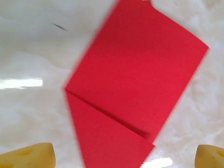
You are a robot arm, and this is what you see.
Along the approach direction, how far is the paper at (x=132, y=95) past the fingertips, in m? Around 0.087 m
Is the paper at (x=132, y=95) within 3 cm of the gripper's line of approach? Yes
